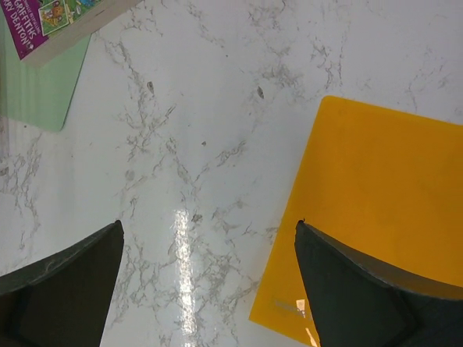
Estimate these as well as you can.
Q: Sideways distance, fingertips to the orange sheet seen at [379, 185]?
A: 6.4 in to the right
Q: What forward advance puts the fingertips level with the orange sheet?
A: ~4.2 in
